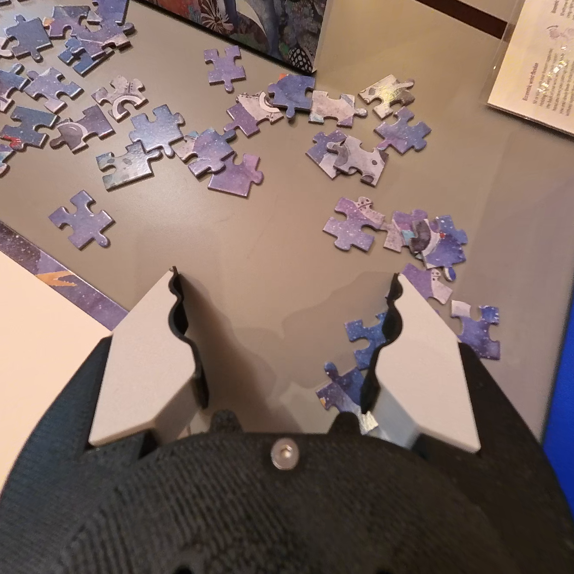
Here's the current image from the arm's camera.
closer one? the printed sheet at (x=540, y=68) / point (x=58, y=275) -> point (x=58, y=275)
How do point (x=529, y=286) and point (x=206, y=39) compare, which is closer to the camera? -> point (x=529, y=286)
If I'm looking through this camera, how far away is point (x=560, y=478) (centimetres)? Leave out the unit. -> 11.2
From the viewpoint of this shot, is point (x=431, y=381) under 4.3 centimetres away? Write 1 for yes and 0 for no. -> 0
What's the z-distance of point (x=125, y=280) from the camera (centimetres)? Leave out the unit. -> 14.5
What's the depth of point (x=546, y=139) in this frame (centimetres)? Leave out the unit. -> 17.0
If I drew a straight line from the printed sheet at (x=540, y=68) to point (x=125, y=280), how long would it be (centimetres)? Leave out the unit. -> 33.1
